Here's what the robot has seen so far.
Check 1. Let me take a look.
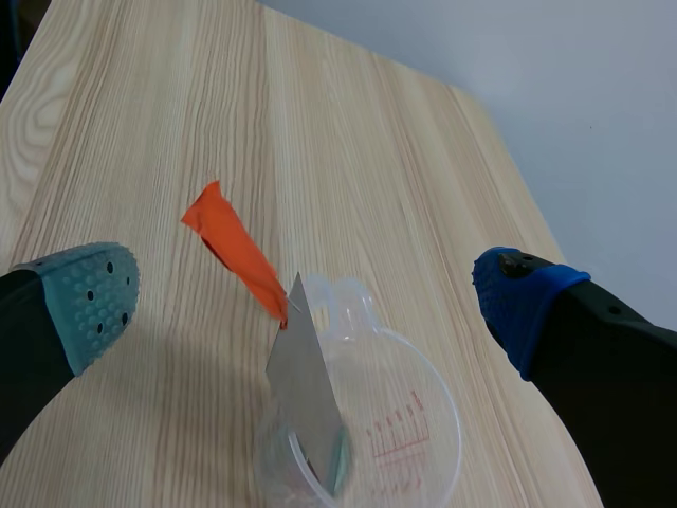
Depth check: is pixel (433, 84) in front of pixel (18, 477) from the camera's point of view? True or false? False
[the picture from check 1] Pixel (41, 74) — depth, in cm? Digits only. 32.2
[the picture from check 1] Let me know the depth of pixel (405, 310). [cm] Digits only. 35.6
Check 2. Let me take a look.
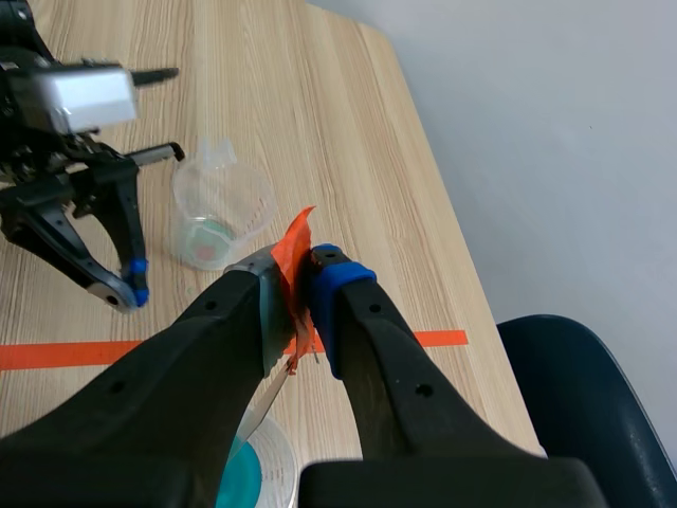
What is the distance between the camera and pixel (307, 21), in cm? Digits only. 75.0
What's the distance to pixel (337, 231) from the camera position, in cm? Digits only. 53.8
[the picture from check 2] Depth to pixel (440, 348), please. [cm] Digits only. 51.7
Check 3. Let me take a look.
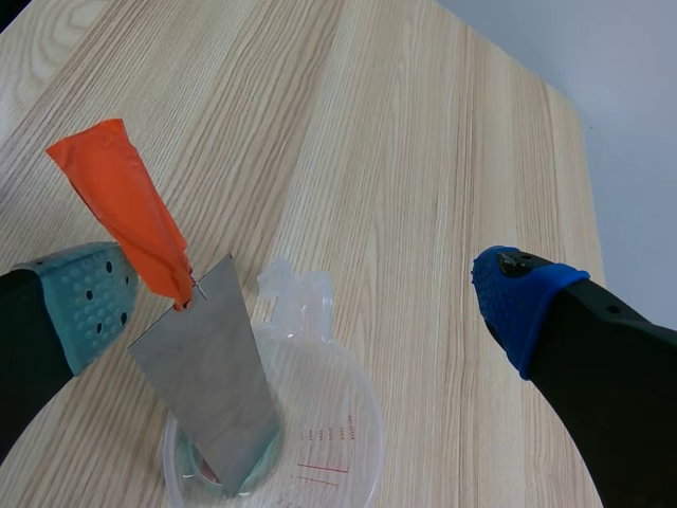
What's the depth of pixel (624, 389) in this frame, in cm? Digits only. 6.8
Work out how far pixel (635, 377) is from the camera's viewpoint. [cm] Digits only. 6.5
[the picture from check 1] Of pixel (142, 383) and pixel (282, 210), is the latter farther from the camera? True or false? True
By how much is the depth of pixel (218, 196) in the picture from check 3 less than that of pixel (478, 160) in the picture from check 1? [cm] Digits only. 29.3
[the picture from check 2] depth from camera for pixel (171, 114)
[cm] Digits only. 51.0
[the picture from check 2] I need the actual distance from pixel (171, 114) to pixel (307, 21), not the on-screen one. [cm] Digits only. 37.6
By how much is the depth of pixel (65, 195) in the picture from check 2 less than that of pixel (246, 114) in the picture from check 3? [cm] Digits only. 9.4
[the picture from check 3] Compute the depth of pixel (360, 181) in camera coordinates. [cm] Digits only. 35.7
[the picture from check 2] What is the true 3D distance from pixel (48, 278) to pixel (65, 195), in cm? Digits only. 17.2
